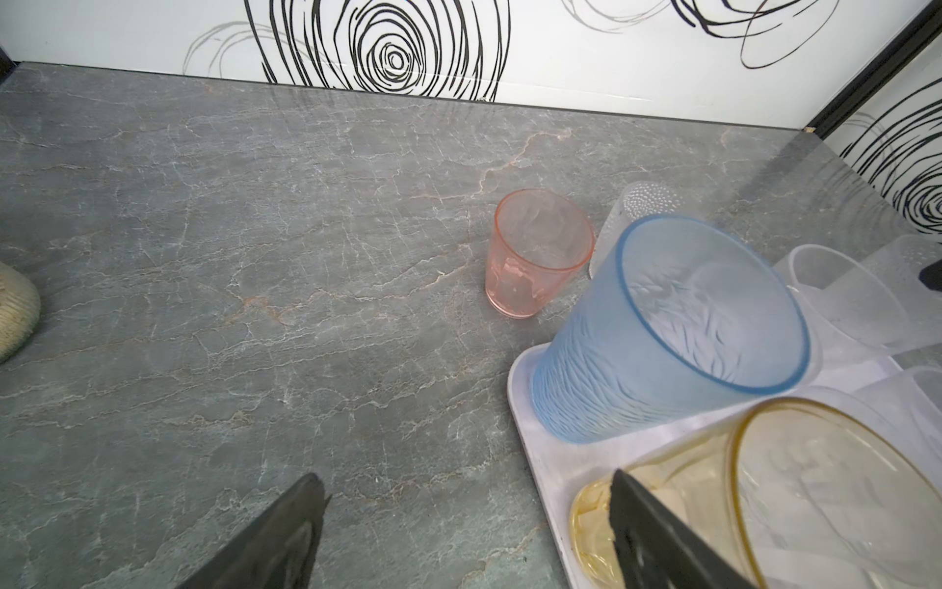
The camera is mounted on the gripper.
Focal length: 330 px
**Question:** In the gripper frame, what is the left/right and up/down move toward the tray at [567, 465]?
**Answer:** The sideways and vertical offset from the gripper's axis to the tray at [567, 465] is 2.8 in right and 4.4 in down.

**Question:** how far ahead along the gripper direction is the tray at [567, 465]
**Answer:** That'd be 3.7 in.

